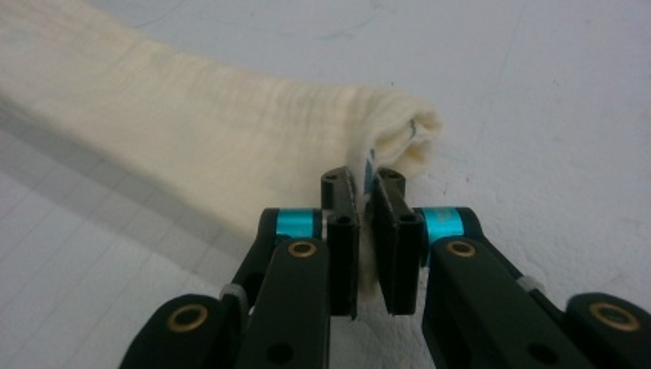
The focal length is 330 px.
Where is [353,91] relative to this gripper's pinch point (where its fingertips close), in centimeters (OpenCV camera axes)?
(0.2, -4.0, 0.8)

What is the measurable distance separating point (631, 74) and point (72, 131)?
0.24 metres

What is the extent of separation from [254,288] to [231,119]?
0.08 meters

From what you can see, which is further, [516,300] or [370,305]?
[370,305]

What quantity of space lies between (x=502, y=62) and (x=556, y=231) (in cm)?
8.6

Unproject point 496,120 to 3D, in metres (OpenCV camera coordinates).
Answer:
(0.071, -0.026, 0.138)

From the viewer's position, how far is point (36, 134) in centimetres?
17.3

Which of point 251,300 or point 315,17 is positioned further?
point 315,17

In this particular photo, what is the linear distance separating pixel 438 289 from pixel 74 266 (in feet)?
0.44

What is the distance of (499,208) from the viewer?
117 mm

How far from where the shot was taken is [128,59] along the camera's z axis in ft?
0.56

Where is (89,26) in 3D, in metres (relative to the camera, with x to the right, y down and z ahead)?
(-0.132, -0.088, 0.186)

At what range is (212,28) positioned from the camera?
20.4cm

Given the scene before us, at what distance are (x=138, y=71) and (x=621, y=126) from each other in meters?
0.21

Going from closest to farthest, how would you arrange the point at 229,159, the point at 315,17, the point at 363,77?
the point at 229,159 → the point at 363,77 → the point at 315,17

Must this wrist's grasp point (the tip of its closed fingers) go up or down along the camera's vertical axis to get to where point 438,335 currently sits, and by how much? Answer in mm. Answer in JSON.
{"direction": "down", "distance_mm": 25}

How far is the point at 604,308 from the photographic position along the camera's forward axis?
0.05 meters

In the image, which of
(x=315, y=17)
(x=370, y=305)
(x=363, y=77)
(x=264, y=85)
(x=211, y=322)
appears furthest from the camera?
(x=315, y=17)

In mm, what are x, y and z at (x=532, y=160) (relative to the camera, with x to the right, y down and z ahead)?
(78, -9, 126)

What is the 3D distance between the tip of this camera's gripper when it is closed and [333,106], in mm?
34

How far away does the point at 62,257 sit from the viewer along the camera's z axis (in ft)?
0.43

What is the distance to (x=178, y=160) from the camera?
119mm

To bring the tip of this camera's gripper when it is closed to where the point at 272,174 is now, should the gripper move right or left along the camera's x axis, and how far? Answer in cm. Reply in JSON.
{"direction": "left", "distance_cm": 2.6}

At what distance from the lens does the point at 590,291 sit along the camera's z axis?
99mm

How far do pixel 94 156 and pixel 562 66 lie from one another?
0.22m

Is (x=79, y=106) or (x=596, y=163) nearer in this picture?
(x=596, y=163)

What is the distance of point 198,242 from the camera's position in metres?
0.13
